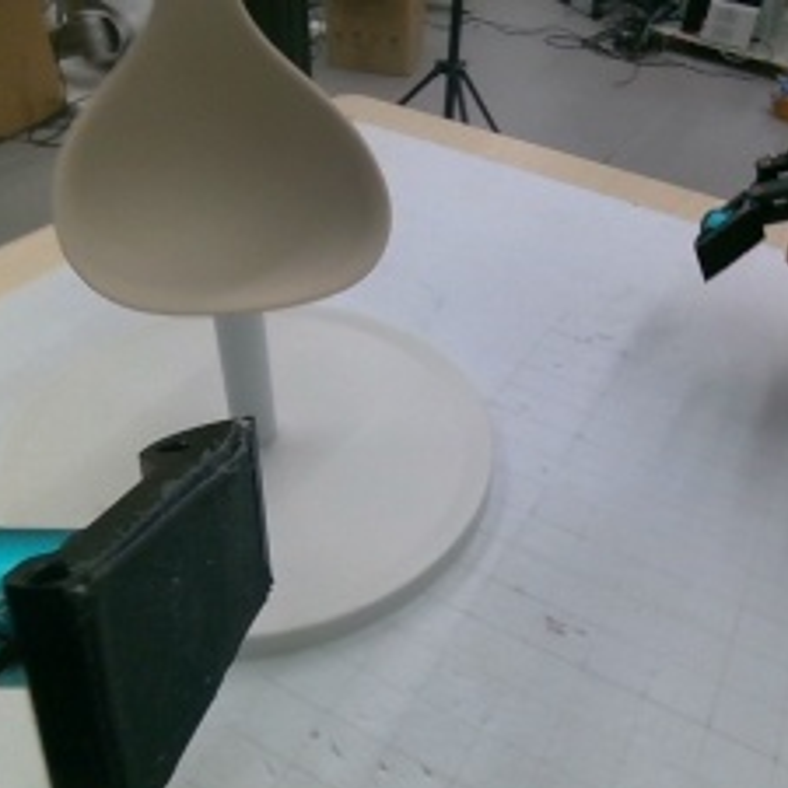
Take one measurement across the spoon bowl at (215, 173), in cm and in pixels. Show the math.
Actual size ≈ 7.7 cm
Opposite edges: (98, 289), (312, 92)
Size in pixels = √((312 - 98)² + (289 - 92)²) = 291 px
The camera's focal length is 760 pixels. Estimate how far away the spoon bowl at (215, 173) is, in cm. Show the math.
Depth = focal length × actual size / size in pixels = 760 × 7.7 / 291 = 20.1 cm
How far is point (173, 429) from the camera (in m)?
0.332
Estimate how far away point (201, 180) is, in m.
0.191
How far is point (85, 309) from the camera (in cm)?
40.4
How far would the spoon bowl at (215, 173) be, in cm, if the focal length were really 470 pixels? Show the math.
Depth = focal length × actual size / size in pixels = 470 × 7.7 / 291 = 12.4 cm
